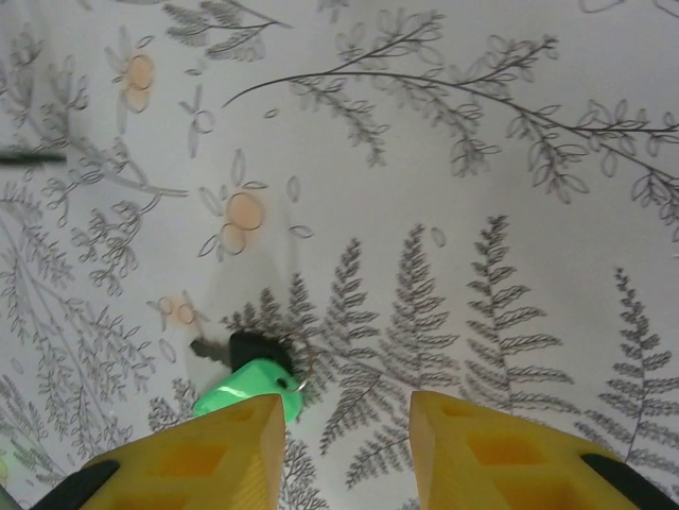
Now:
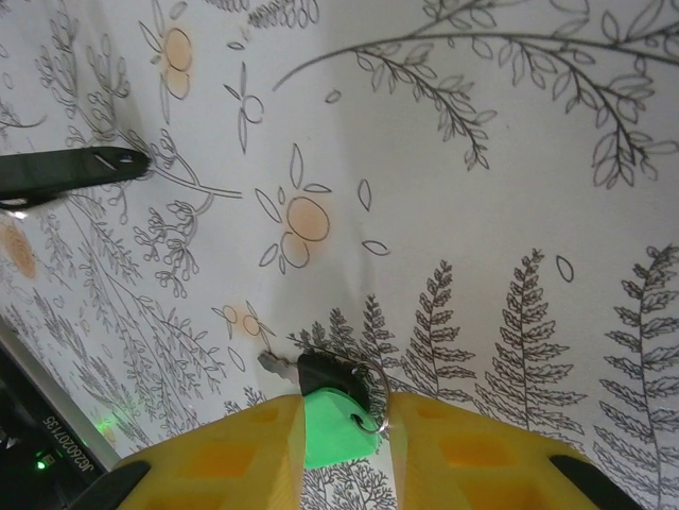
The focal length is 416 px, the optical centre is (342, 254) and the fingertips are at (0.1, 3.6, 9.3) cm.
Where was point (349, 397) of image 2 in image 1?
[275, 363]
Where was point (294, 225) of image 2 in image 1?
[233, 217]
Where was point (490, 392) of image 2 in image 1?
[391, 345]
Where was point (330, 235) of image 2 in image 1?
[264, 223]
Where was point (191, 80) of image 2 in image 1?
[150, 97]
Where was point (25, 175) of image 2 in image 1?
out of view
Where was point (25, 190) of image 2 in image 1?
out of view
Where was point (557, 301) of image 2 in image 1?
[435, 262]
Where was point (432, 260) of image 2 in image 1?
[345, 239]
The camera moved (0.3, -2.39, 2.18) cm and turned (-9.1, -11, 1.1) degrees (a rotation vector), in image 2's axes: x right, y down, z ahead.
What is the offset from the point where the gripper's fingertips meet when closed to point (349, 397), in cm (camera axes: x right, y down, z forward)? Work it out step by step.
In image 1: (275, 363)
Lens distortion: small
Without the rotation = (275, 363) rotated by (9.1, 11, -1.1) degrees = (358, 294)
Parallax in y = 294 - 397 = -103 px
Pixels from centre = 294 - 254 = 40 px
Depth = (focal length × move down - pixels from centre × move ahead) / parallax = (416 × (-2.39) - 40 × 2.18) / (-103) = (-994.24 - 87.2) / (-103) = -1081.44 / (-103) = 10.5 cm
Right of the camera = (x - centre x) × depth / focal length = (349 - 342) × 10.5 / 416 = 0.2 cm
Down from the camera = (y - centre y) × depth / focal length = (397 - 254) × 10.5 / 416 = 3.6 cm
From the fingertips = (right, down, depth) - fingertips = (0.2, 3.6, 10.5) - (0.1, 3.6, 9.3) = (0.1, 0.0, 1.2) cm
Between the fingers? maybe
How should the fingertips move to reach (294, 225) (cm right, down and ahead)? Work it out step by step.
In image 1: (233, 217)
Lens distortion: small
Without the rotation = (233, 217) rotated by (9.1, 11, -1.1) degrees = (312, 152)
Parallax in y = 152 - 225 = -73 px
Pixels from centre = 152 - 254 = -102 px
Depth = (focal length × move down - pixels from centre × move ahead) / parallax = (416 × (-2.39) - (-102) × 2.18) / (-73) = (-994.24 - (-222.36)) / (-73) = -771.88 / (-73) = 10.6 cm
Right of the camera = (x - centre x) × depth / focal length = (294 - 342) × 10.6 / 416 = -1.2 cm
Down from the camera = (y - centre y) × depth / focal length = (225 - 254) × 10.6 / 416 = -0.7 cm
From the fingertips = (right, down, depth) - fingertips = (-1.2, -0.7, 10.6) - (0.1, 3.6, 9.3) = (-1.3, -4.3, 1.3) cm
Between the fingers? no
